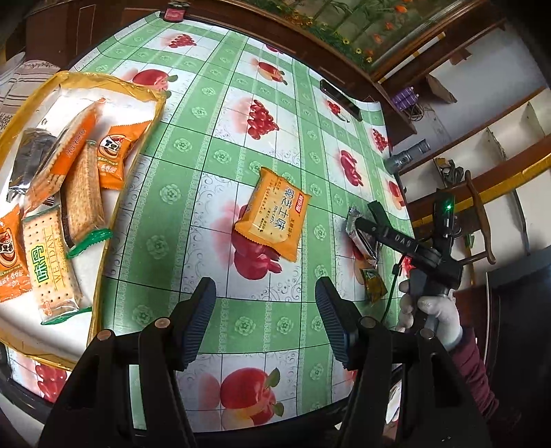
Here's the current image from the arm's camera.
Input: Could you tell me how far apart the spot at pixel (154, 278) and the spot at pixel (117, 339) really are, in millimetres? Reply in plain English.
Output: A string stretched from the spot at pixel (154, 278) to the spot at pixel (117, 339) would measure 115 mm.
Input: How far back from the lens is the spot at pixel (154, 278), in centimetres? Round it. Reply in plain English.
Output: The spot at pixel (154, 278) sits 17 cm from the camera.
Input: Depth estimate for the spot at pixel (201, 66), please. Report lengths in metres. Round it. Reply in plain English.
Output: From where the picture was taken, the spot at pixel (201, 66) is about 0.29 m away.
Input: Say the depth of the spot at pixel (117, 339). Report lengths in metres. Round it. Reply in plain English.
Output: Relative to the camera, the spot at pixel (117, 339) sits at a depth of 0.06 m.
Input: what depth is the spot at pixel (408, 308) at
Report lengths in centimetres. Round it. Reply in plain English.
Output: The depth of the spot at pixel (408, 308) is 21 cm.
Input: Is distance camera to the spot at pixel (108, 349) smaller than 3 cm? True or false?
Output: False.
